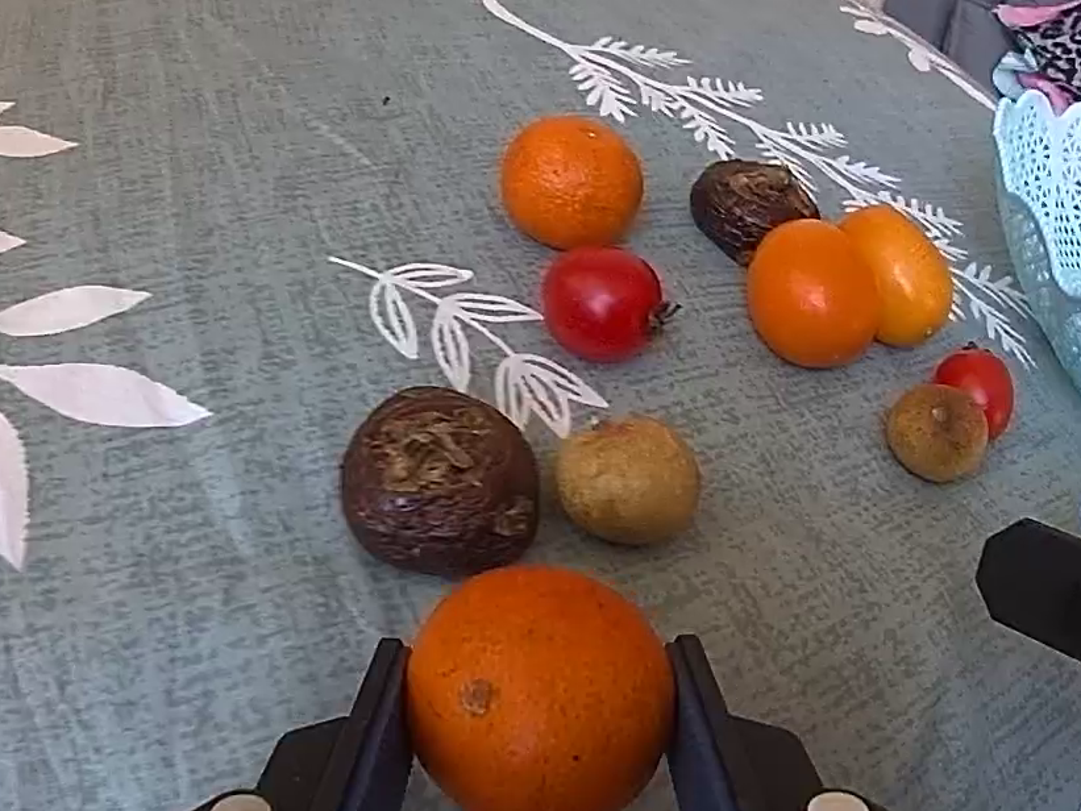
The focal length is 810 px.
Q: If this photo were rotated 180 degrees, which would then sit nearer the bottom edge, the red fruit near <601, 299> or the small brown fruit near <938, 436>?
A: The red fruit
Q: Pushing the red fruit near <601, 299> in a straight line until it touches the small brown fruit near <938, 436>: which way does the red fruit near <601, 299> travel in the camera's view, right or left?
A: Right
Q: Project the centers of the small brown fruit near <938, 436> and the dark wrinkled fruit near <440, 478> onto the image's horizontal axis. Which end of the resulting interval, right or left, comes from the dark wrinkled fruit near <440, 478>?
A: Left
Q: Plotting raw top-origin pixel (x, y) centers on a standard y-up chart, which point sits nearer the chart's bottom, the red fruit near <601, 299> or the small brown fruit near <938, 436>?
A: The red fruit
